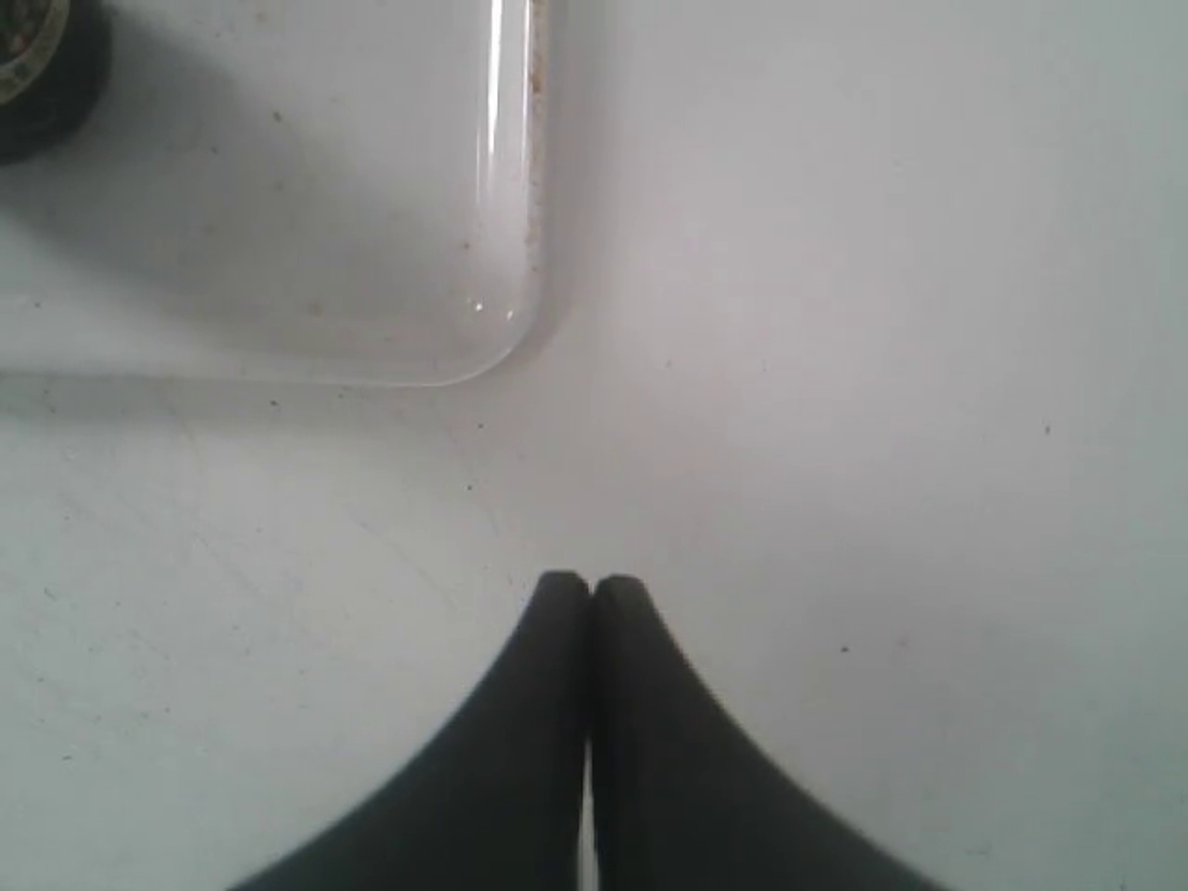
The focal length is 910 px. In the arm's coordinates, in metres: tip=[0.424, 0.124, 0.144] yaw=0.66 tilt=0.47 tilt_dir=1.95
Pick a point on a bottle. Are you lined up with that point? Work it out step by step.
Bottle: pixel (56, 41)
Spot straight below the gripper: (509, 564)
Error right in the picture ≈ -0.109 m
Error up in the picture ≈ 0.121 m
Picture right, in the arm's axes = (cos(yaw), sin(yaw)) = (cos(0.66), sin(0.66)) = (0.790, 0.613)
Picture up, in the arm's axes = (-sin(yaw), cos(yaw)) = (-0.613, 0.790)
Move = error right · picture right + error up · picture up = -0.109 · (0.790, 0.613) + 0.121 · (-0.613, 0.790) = (-0.160, 0.029) m
Target = tip + move = (0.424, 0.124) + (-0.160, 0.029) = (0.264, 0.153) m
Length of the move = √((-0.160)² + 0.029²) = 0.163 m
Lined up (within 0.02 m)? 0.163 ≥ 0.02, so no
